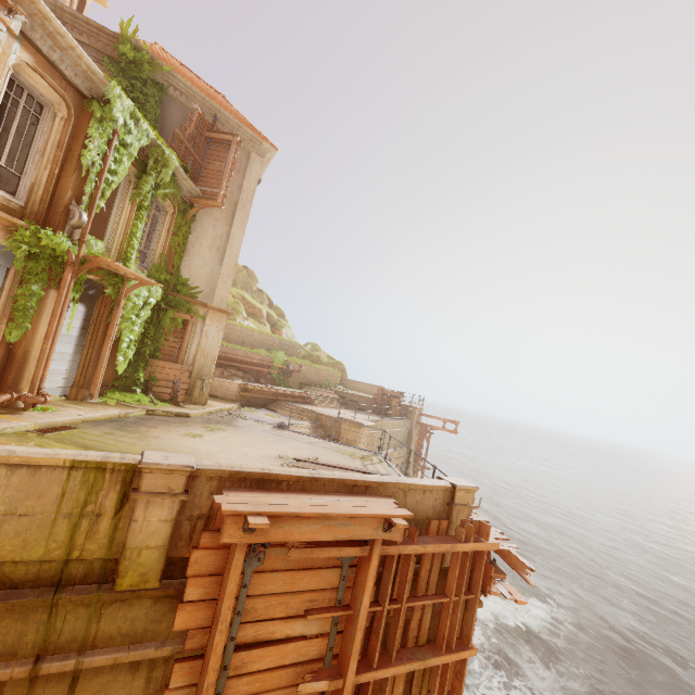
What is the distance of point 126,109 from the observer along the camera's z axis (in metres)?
10.0

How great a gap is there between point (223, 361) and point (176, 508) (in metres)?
17.8

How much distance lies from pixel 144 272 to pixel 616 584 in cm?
3622

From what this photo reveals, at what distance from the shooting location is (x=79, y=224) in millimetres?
9344

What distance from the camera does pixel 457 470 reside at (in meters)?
56.0

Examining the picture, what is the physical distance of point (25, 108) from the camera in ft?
27.8

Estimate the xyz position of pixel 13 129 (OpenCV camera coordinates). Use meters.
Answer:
(-7.96, -5.19, 8.28)

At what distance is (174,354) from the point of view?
1517cm

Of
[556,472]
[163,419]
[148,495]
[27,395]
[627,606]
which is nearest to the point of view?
[148,495]

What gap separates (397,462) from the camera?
26328 millimetres

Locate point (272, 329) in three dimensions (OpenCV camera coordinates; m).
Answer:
(-7.68, -1.82, 35.38)

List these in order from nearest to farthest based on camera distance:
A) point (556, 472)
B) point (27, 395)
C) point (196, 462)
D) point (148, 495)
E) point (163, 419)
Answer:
1. point (148, 495)
2. point (196, 462)
3. point (27, 395)
4. point (163, 419)
5. point (556, 472)

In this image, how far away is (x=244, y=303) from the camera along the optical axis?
33.3 metres

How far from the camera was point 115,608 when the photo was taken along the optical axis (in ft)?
13.4

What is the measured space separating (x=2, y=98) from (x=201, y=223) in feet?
25.1

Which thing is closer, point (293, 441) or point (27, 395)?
point (27, 395)

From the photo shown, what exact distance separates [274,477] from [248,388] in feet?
51.3

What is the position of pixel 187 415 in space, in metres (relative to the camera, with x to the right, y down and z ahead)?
(-6.07, 2.57, 13.16)

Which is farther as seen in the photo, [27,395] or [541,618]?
[541,618]

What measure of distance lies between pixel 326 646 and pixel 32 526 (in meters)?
4.24

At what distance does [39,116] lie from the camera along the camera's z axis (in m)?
8.79

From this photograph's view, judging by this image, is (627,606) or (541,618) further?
(627,606)

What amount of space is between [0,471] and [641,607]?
33691 mm
